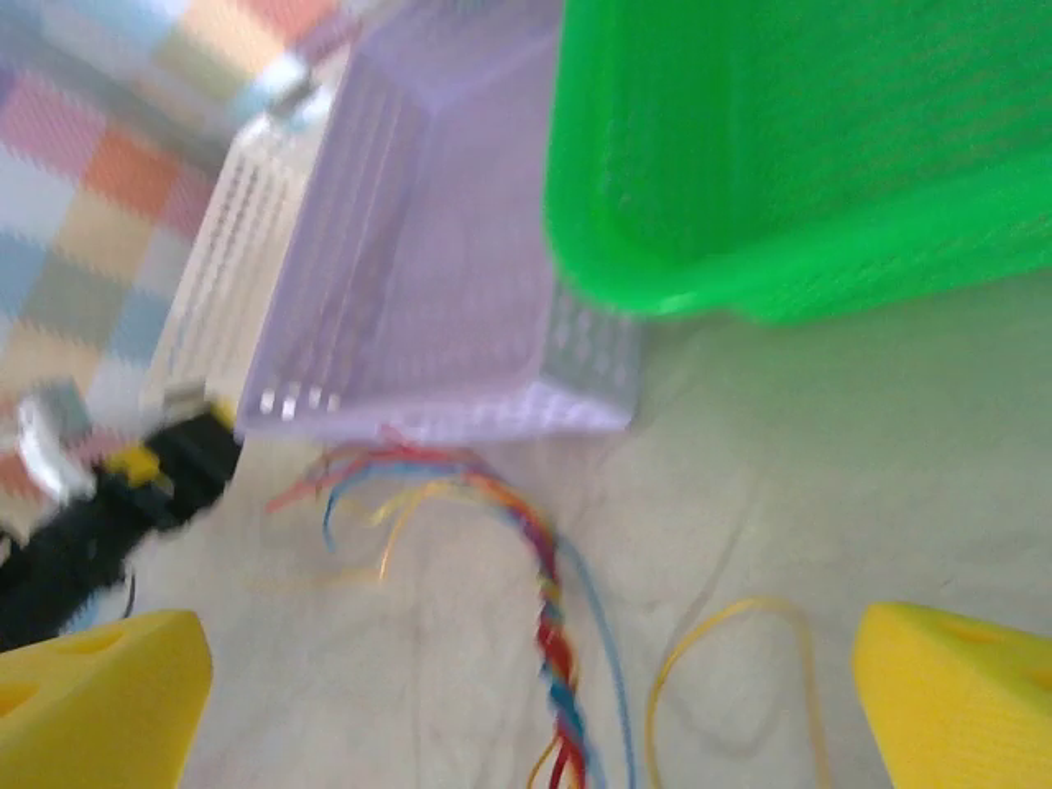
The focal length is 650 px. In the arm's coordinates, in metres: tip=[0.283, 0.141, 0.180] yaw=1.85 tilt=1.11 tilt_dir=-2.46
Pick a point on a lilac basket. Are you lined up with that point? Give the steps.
Lilac basket: at (421, 319)
Spot straight below the gripper: (855, 701)
Offset right in the picture ≈ -0.224 m
Offset up in the picture ≈ 0.253 m
Picture right, in the arm's axes = (cos(yaw), sin(yaw)) = (cos(1.85), sin(1.85)) = (-0.276, 0.961)
Picture up, in the arm's axes = (-sin(yaw), cos(yaw)) = (-0.961, -0.276)
Move = offset right * picture right + offset up * picture up = -0.224 * (-0.276, 0.961) + 0.253 * (-0.961, -0.276) = (-0.181, -0.285) m
Goal = tip + move = (0.283, 0.141) + (-0.181, -0.285) = (0.102, -0.144) m
Distance to move = sqrt((-0.181)^2 + (-0.285)^2) = 0.338 m
Lined up (within 0.02 m)? 0.338 >= 0.02, so no
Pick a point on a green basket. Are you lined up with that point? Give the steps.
Green basket: at (768, 160)
Spot straight below the gripper: (855, 701)
Offset right in the picture ≈ 0.020 m (measured parallel to the ground, though from here the point appears left of the landing spot)
Offset up in the picture ≈ 0.227 m
Picture right, in the arm's axes = (cos(yaw), sin(yaw)) = (cos(1.85), sin(1.85)) = (-0.276, 0.961)
Picture up, in the arm's axes = (-sin(yaw), cos(yaw)) = (-0.961, -0.276)
Move = offset right * picture right + offset up * picture up = 0.020 * (-0.276, 0.961) + 0.227 * (-0.961, -0.276) = (-0.224, -0.043) m
Goal = tip + move = (0.283, 0.141) + (-0.224, -0.043) = (0.059, 0.098) m
Distance to move = sqrt((-0.224)^2 + (-0.043)^2) = 0.228 m
Lined up (within 0.02 m)? 0.228 >= 0.02, so no
